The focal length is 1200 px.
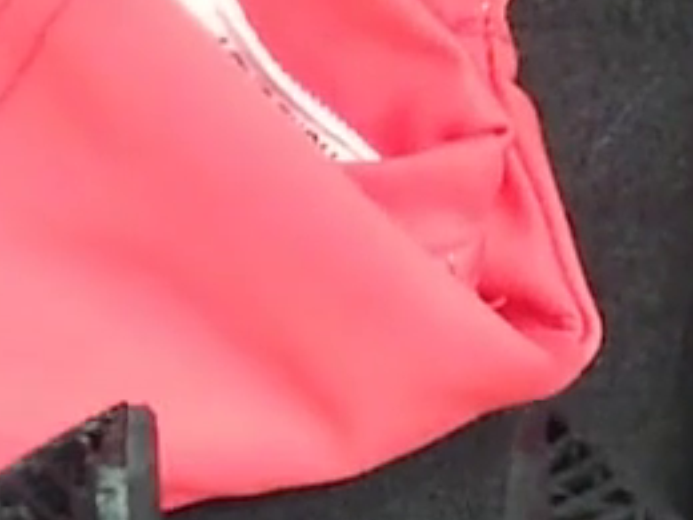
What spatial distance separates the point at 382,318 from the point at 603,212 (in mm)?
50

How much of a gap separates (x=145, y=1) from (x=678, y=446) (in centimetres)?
11.1

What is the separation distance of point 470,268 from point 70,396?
0.056m

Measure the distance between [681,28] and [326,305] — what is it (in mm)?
73

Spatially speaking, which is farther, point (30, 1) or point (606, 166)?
point (606, 166)

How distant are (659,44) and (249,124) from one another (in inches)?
2.87

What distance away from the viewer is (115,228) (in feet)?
0.504

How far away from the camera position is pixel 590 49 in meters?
0.185

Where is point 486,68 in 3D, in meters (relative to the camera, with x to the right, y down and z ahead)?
(0.018, -0.025, 0.161)

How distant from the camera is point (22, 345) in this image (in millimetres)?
156

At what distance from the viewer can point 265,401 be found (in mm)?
162

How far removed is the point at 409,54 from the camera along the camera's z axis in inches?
5.99

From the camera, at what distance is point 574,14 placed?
184 millimetres

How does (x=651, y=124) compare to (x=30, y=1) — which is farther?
(x=651, y=124)

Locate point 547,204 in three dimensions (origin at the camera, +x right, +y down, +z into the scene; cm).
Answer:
(2.7, -0.8, 16.7)

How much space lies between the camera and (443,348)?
6.19 inches

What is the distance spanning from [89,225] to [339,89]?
3.7 centimetres

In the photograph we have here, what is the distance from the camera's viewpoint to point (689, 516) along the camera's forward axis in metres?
0.197

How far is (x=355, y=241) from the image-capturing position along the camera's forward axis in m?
0.151

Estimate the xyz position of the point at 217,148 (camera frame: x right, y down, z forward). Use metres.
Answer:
(-0.016, -0.014, 0.147)

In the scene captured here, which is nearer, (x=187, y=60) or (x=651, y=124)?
(x=187, y=60)
